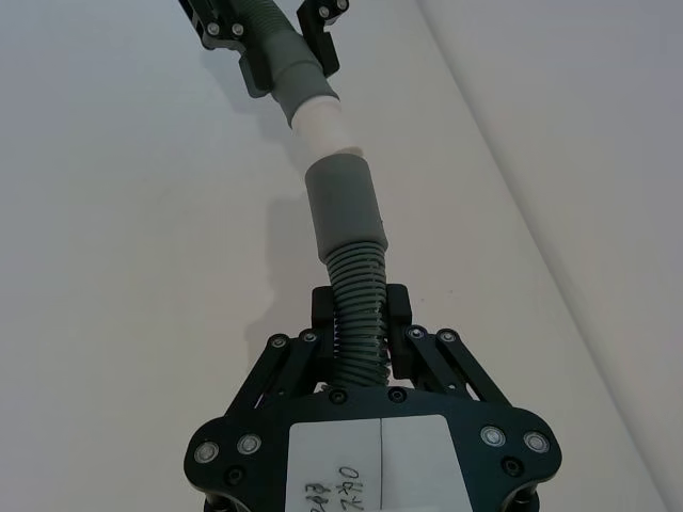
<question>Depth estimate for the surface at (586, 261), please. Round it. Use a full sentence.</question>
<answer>From the lens, the surface at (586, 261) is about 36 centimeters away.</answer>
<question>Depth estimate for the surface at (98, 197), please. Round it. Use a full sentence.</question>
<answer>From the lens, the surface at (98, 197) is about 27 centimeters away.</answer>
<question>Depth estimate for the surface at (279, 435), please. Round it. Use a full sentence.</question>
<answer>From the lens, the surface at (279, 435) is about 10 centimeters away.</answer>
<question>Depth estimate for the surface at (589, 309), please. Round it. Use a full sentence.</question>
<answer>From the lens, the surface at (589, 309) is about 35 centimeters away.</answer>
